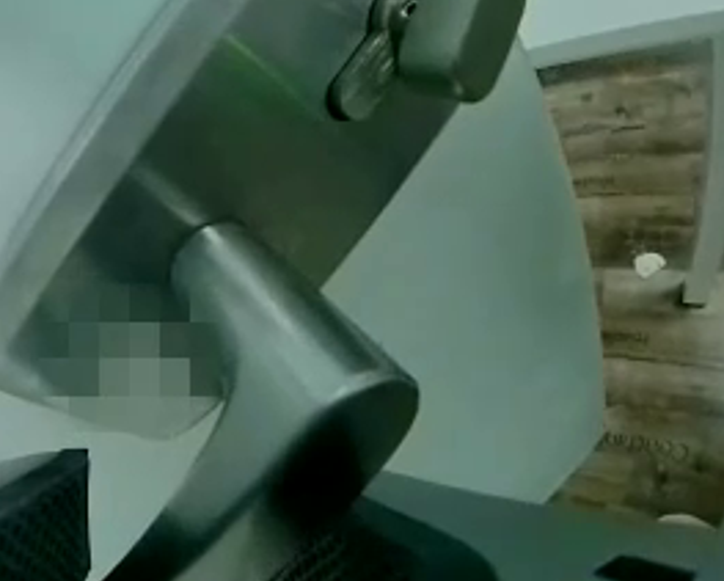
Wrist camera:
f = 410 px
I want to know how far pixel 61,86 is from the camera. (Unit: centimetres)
~33.6cm.
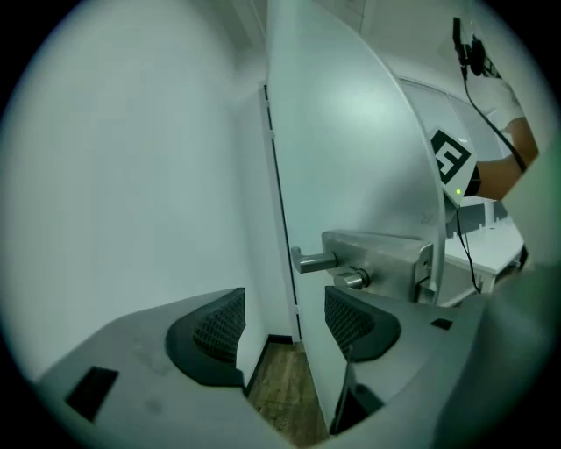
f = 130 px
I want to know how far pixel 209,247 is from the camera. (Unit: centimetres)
~56.3cm.
